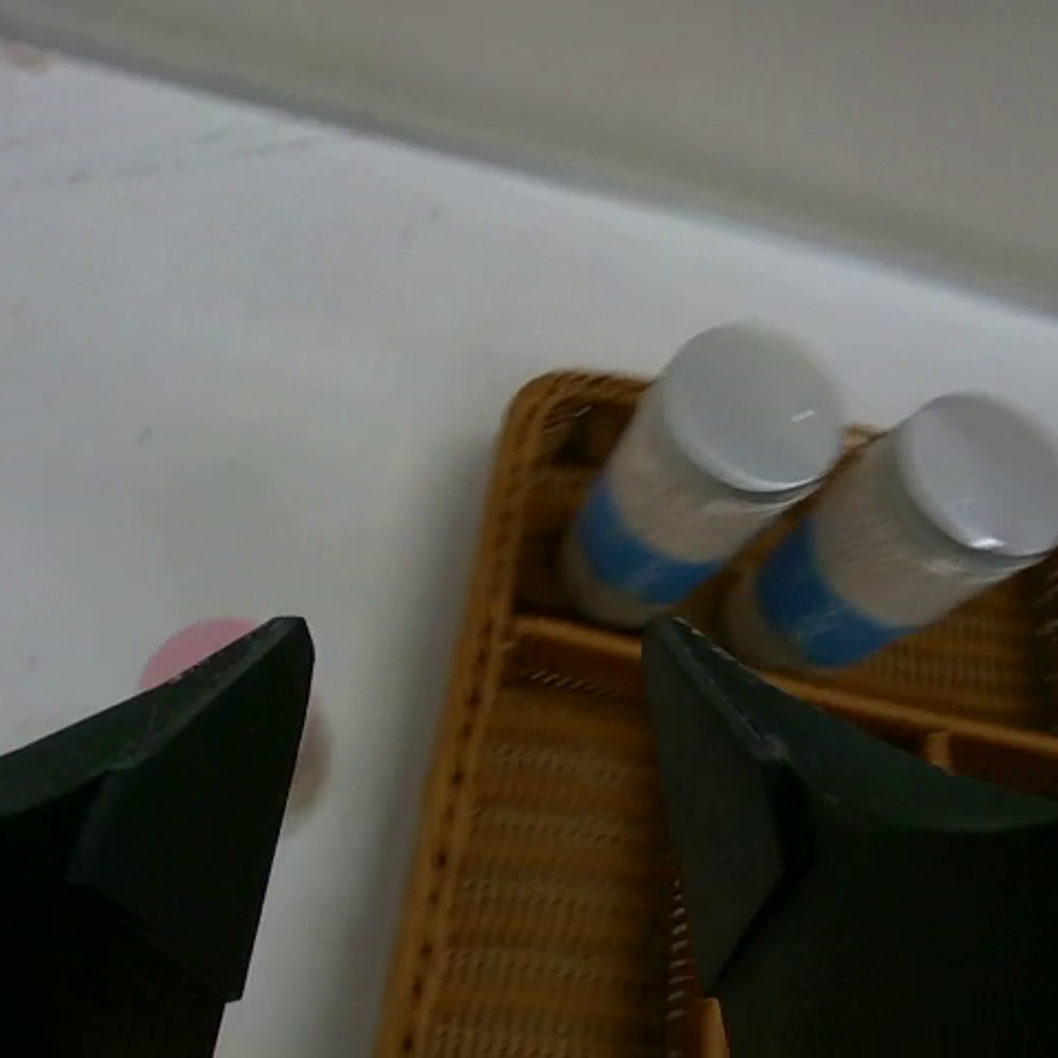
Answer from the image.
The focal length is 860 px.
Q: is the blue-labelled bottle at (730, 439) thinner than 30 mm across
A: No.
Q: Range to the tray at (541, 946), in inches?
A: 12.5 in, roughly.
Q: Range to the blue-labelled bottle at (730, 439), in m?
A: 0.254 m, roughly.
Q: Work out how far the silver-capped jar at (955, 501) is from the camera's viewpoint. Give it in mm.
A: Depth: 254 mm.
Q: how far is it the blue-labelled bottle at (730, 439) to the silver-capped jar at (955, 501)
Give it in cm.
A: About 7.0 cm apart.
